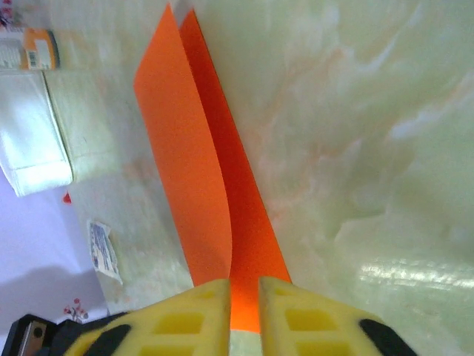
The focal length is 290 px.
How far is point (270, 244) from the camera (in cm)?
15.7
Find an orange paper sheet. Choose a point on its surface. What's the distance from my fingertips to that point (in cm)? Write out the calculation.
Where the fingertips would meet: pixel (244, 291), depth ≈ 9.3 cm
Orange paper sheet: pixel (224, 229), depth ≈ 17.2 cm
Forward = object depth − fingertip depth = 17.2 − 9.3 = 7.9 cm
Right of the fingertips ≈ -1.0 cm
Down from the fingertips ≈ -0.6 cm
Distance = √(forward² + right² + down²) = √(7.9² + (-1.0)² + (-0.6)²) = 8.0 cm
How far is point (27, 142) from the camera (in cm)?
49.2
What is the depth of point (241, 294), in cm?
19.0
